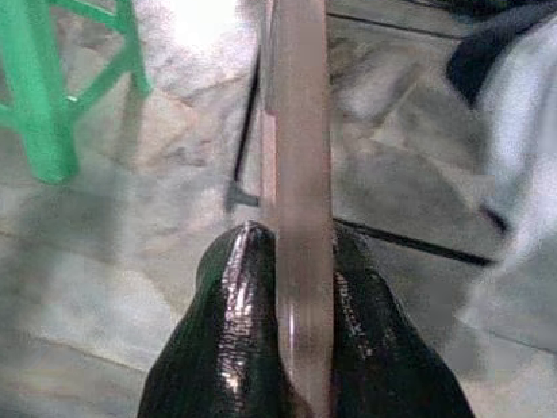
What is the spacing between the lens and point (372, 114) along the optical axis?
1.123 meters

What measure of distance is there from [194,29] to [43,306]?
69.8 centimetres

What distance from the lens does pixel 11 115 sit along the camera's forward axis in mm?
817

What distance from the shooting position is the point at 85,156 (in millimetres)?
942

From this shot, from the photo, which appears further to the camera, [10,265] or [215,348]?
[10,265]

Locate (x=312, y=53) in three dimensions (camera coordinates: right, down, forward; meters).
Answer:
(0.004, -0.020, 0.073)

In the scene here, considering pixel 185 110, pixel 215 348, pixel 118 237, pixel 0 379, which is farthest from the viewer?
pixel 185 110

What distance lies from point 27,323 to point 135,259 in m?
0.182

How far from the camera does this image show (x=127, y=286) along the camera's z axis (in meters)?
0.819

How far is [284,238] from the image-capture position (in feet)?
0.221

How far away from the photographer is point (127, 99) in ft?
3.407

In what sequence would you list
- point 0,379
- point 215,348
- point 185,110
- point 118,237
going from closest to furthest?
point 215,348 → point 0,379 → point 118,237 → point 185,110

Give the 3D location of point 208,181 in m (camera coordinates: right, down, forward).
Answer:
(-0.122, -0.047, 0.951)

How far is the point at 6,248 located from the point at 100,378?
261mm

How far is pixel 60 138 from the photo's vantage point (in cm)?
84.9

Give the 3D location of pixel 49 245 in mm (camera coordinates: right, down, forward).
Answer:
(-358, 57, 836)

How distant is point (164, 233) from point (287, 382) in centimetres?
83.8

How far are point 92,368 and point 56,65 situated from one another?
0.437 m

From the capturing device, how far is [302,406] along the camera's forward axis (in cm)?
6.2

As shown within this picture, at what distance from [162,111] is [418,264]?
538mm

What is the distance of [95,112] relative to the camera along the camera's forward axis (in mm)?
1006

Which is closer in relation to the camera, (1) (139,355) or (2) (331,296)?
(2) (331,296)

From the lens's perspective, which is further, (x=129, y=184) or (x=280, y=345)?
(x=129, y=184)
